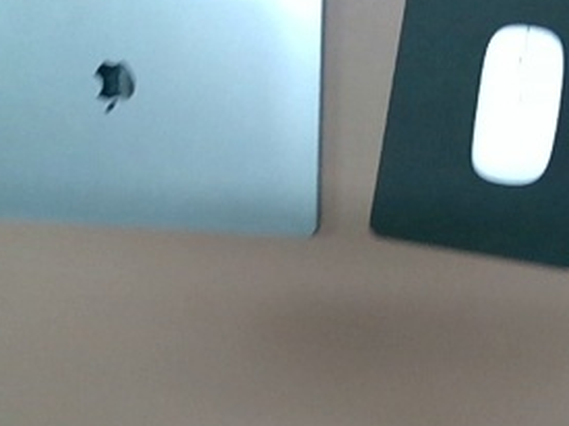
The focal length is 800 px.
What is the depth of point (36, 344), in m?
0.65
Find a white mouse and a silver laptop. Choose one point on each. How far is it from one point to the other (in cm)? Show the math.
White mouse: at (518, 108), depth ≈ 59.5 cm
Silver laptop: at (118, 83), depth ≈ 60.0 cm
Offset in the image plane ≈ 29.9 cm
Depth offset = 60.0 - 59.5 = 0.5 cm
Straight-line distance = √(offset in the image plane² + depth offset²) = √(29.9² + 0.5²) = 29.9 cm
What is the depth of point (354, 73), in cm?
59.9
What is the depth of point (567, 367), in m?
0.62
